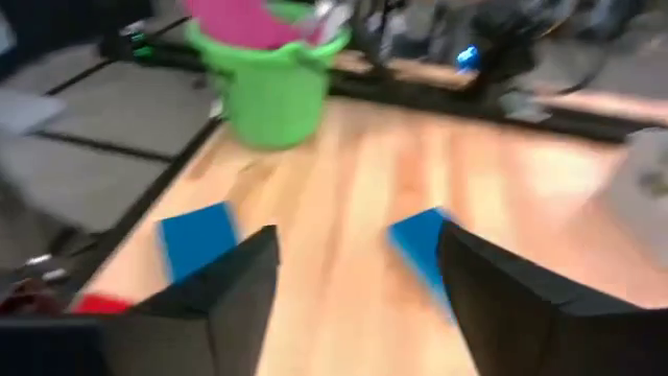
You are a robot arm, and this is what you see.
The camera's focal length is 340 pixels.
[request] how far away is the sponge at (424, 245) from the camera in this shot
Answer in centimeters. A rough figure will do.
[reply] 31
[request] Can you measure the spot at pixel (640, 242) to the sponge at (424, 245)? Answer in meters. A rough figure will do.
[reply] 0.24
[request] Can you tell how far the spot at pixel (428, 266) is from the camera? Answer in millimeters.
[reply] 298
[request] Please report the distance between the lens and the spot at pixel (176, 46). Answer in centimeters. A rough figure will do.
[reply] 59
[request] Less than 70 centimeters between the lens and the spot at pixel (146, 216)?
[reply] yes
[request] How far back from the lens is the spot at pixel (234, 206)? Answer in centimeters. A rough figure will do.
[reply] 35
